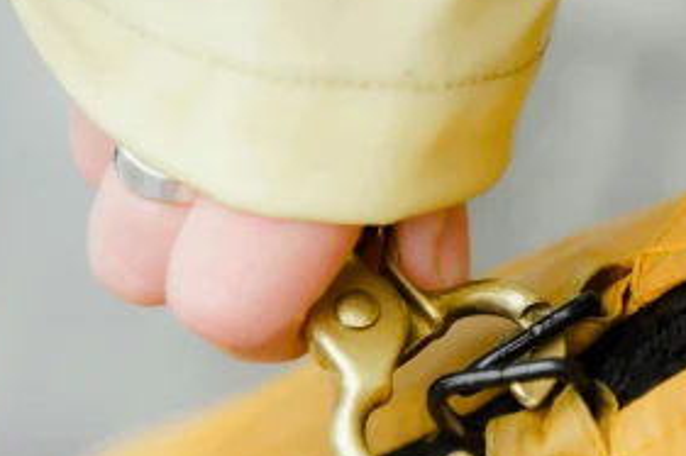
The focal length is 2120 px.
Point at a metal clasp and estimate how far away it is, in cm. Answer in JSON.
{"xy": [384, 345], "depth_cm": 40.2}
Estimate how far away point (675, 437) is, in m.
0.366
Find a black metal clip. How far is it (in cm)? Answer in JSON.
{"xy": [516, 374], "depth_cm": 38.0}
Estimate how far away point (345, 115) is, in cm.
37.8
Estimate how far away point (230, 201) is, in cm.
38.1
